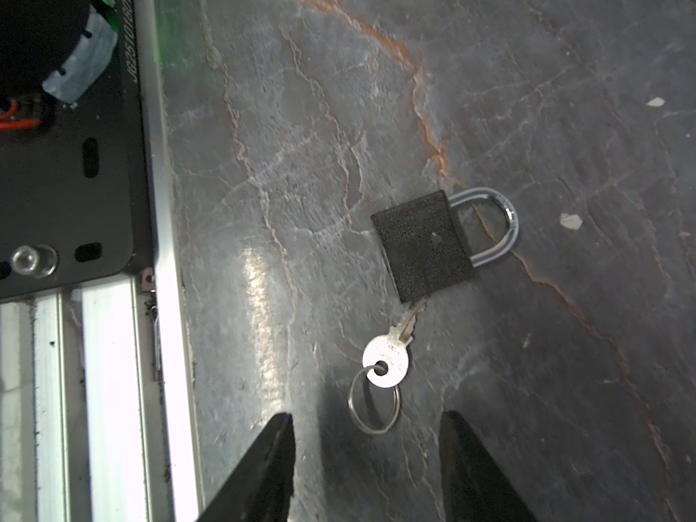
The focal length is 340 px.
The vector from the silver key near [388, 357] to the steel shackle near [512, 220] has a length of 65 millimeters.
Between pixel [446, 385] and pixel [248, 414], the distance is 73 millimeters.
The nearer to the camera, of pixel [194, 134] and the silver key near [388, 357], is the silver key near [388, 357].
